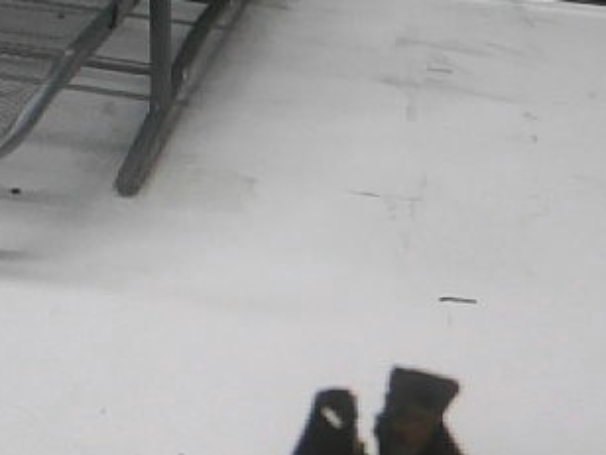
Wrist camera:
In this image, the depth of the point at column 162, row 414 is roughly 33.3 centimeters.
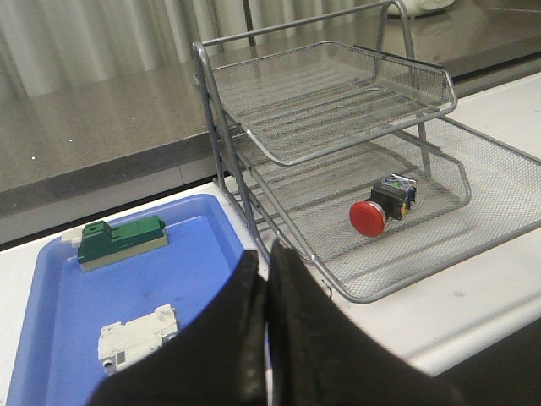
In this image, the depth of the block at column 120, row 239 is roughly 57.8 centimeters.
